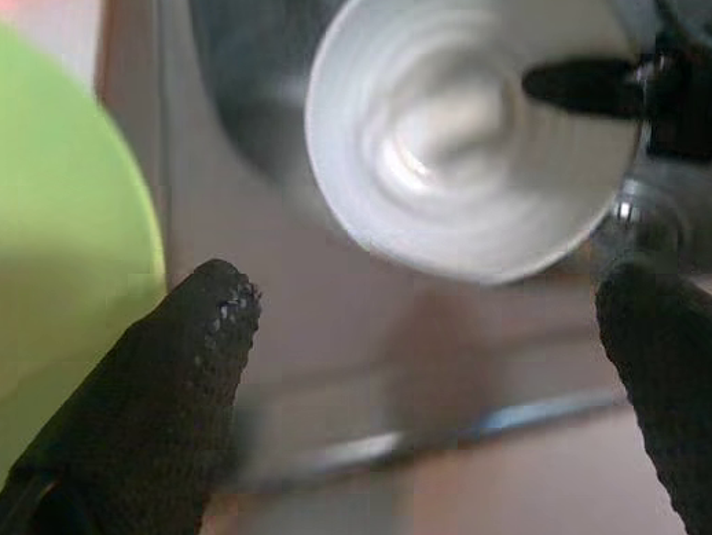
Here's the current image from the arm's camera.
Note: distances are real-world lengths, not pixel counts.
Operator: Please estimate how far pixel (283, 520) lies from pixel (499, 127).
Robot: Roughly 22.9cm
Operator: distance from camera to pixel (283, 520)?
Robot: Roughly 12.8cm
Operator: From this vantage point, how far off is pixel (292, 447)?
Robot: Roughly 13.6cm
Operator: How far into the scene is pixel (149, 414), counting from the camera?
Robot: Roughly 6.6cm
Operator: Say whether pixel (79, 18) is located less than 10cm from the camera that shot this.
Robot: No
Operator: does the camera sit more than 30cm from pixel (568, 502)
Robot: No
